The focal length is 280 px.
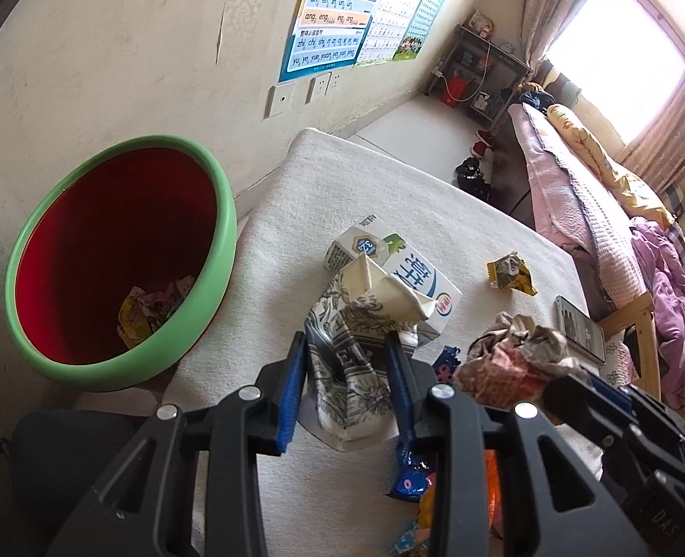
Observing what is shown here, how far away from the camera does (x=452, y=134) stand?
1.60m

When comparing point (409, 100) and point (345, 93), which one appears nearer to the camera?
point (345, 93)

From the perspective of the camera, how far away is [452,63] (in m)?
1.74

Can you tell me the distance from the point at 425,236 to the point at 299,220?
5.54 inches

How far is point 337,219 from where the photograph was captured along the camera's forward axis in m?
0.28

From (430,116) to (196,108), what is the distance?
1746mm

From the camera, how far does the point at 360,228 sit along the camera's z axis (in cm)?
22.7

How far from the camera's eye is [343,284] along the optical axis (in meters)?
0.12

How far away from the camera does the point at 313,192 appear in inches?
11.38

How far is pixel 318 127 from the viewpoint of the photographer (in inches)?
34.52

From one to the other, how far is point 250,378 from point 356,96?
44.40 inches

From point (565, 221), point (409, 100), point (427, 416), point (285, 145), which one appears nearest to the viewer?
point (427, 416)

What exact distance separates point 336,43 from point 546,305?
2.611 feet

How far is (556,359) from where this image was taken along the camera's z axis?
9.0cm

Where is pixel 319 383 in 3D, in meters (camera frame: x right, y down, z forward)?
(-0.009, 0.040, 0.103)

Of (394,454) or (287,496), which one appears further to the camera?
(394,454)

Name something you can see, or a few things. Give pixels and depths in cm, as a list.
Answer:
- patterned cup (354, 348): 10.5 cm
- bin (121, 265): 30.3 cm

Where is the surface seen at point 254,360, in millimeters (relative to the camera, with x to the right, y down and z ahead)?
(-62, 58, 187)
